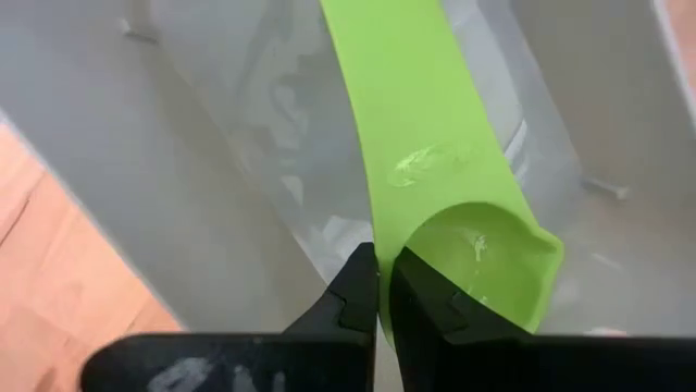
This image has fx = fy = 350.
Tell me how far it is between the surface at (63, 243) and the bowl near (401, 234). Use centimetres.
15.5 centimeters
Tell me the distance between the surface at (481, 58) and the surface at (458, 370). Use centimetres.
12.3 centimeters
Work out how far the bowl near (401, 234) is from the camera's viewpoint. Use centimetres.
9.6 centimeters
